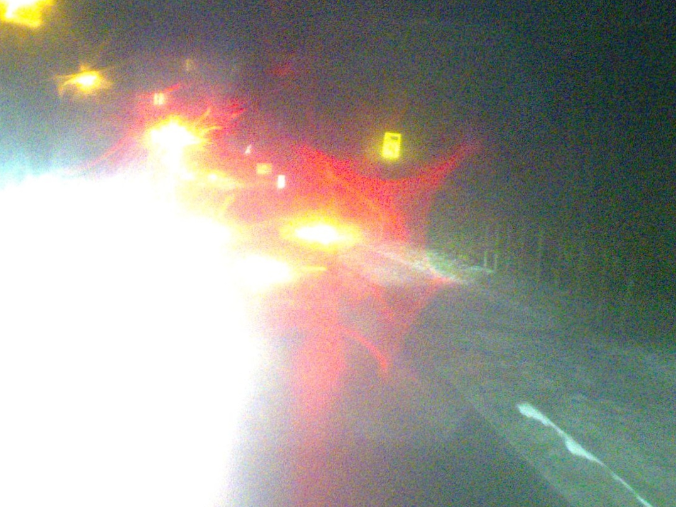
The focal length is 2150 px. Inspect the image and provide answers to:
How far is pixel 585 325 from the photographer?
973 inches

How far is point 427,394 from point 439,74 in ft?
129

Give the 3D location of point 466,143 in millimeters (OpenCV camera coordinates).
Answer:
(3304, -2816, 55401)

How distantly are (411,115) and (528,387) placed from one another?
128ft

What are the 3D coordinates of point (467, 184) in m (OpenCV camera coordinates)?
(3.32, -1.76, 55.30)

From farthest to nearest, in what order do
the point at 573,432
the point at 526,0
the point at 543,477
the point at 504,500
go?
the point at 526,0 → the point at 573,432 → the point at 543,477 → the point at 504,500

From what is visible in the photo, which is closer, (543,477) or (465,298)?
(543,477)

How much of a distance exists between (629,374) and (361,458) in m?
5.76

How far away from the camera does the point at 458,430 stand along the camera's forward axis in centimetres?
1387

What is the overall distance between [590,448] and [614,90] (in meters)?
29.5

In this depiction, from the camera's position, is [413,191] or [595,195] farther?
[413,191]

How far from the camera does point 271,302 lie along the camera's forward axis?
79.8ft

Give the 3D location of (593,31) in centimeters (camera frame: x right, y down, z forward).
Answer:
(546, -472, 4597)

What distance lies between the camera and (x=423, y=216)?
182 feet

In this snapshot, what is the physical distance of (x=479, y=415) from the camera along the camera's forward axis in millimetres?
14748

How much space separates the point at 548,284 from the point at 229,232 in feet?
26.4

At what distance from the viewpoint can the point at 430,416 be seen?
15.3 metres

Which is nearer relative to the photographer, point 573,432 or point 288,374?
point 573,432

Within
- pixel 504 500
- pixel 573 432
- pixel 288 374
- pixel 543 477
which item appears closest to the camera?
pixel 504 500

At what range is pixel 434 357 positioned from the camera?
19.3 metres

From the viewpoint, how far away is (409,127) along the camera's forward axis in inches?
2182

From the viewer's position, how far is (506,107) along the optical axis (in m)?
55.3

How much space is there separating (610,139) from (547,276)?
1032 cm
